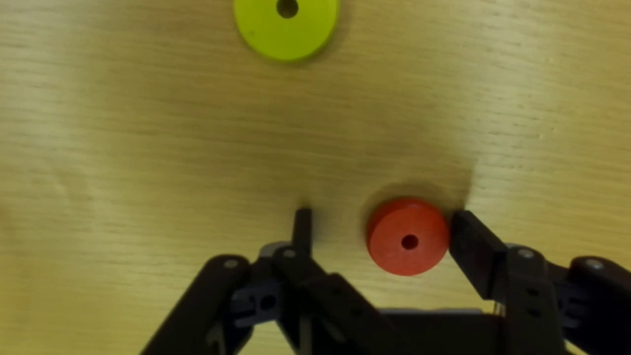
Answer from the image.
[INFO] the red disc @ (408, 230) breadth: 3.6 centimetres.
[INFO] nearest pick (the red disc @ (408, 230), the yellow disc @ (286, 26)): The yellow disc.
